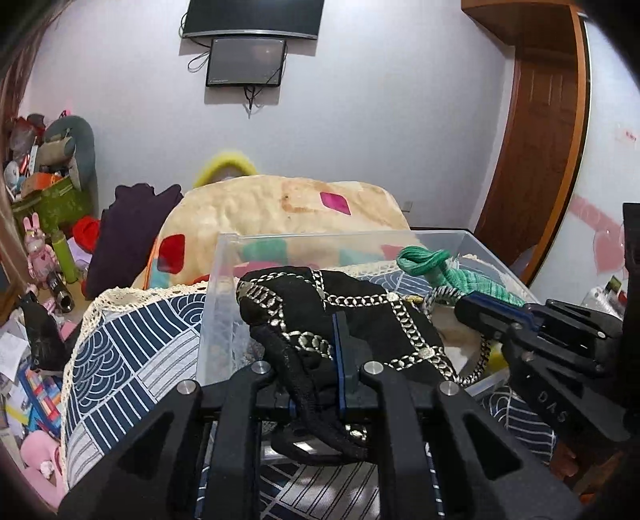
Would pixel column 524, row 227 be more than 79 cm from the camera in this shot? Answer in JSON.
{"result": true}
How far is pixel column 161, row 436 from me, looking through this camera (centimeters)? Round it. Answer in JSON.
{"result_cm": 5}
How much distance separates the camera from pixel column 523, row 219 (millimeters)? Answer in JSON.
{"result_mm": 1490}
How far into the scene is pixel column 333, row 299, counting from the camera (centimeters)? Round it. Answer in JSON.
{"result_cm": 13}
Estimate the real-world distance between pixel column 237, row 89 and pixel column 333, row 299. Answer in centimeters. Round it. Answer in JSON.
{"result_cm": 139}
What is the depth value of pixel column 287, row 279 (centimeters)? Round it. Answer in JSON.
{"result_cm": 12}
